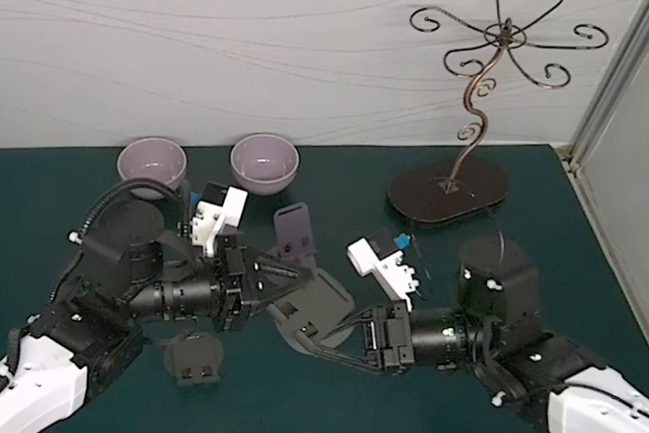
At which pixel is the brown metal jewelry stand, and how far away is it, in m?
(447, 191), 1.168 m
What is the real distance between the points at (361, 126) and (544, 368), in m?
0.684
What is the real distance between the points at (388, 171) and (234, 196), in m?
0.507
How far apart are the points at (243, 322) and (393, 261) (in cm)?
17.2
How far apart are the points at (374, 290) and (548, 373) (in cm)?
19.8
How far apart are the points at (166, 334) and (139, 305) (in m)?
0.039
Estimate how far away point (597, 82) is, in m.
1.164
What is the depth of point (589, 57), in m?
0.915
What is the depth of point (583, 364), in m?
0.603
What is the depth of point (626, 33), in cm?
108.6
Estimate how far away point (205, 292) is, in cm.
64.9
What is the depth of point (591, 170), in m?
1.270
